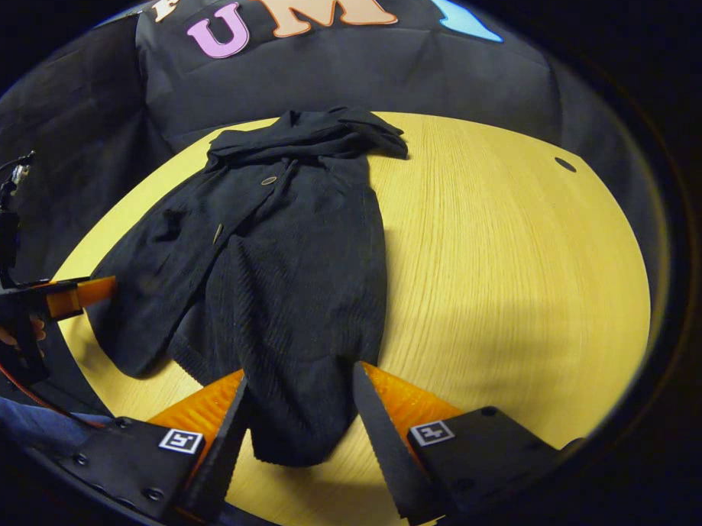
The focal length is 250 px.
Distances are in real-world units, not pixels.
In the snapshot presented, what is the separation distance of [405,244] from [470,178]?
19.0 centimetres

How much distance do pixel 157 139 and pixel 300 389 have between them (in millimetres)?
1241

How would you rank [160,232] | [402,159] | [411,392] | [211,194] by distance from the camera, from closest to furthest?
1. [411,392]
2. [160,232]
3. [211,194]
4. [402,159]

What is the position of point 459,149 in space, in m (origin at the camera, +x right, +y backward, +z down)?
(0.208, -0.385, -0.233)

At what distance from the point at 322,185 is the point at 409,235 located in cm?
12.3

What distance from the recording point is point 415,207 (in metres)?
0.278

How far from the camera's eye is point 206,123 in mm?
726

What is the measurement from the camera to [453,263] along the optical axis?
22.3cm

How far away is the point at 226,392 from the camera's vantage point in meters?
0.098

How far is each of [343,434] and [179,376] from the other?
140 millimetres

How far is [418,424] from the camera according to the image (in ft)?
0.255

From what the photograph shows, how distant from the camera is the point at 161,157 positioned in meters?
0.804

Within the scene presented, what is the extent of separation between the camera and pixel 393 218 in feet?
0.876

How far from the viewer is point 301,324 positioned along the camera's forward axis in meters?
0.166

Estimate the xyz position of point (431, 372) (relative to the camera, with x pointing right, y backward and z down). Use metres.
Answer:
(0.062, -0.158, 0.085)

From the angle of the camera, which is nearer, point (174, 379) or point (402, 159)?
point (174, 379)

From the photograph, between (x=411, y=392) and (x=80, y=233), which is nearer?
(x=411, y=392)

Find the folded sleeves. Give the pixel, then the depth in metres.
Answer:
[283, 309], 0.171 metres
